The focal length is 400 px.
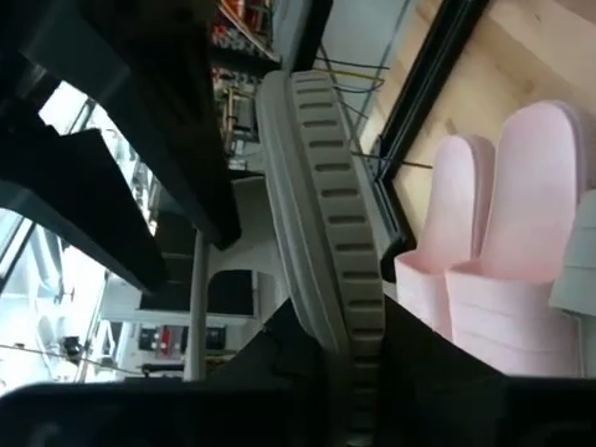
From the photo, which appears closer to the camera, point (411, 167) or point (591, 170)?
point (591, 170)

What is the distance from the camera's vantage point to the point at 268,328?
2.99 inches

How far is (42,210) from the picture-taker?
125 mm

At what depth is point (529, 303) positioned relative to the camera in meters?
0.262

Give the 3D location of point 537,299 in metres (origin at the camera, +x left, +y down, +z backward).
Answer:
(-0.155, 0.049, -0.259)

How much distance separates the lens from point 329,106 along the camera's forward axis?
0.088m

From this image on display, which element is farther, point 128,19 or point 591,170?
point 591,170

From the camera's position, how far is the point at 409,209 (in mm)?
631

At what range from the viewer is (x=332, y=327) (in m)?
0.072

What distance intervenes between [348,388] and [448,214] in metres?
0.355

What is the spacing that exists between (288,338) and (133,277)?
79 mm

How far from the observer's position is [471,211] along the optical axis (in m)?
0.366

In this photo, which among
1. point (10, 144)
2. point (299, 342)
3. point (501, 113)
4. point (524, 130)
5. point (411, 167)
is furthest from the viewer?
point (411, 167)

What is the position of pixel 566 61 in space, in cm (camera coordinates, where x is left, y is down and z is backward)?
(-25.0, -15.1, -37.3)

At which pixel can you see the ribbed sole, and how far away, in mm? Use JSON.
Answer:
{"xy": [323, 248], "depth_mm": 75}

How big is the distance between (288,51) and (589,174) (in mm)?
785

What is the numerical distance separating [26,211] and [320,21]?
2.873ft

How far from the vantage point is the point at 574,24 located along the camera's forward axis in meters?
0.370
